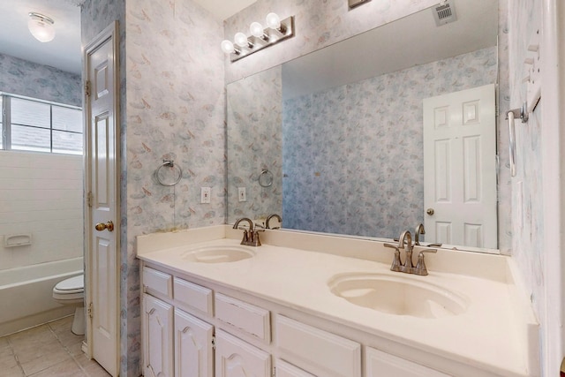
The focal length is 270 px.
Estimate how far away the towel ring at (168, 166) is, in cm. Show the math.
Edge pixels: (153, 173), (182, 173)
Actual size ≈ 18.3 cm
Size in pixels = 182 - 153 = 29 px
Depth = focal length · actual size / size in pixels = 270 · 18.3 / 29 = 170.4 cm
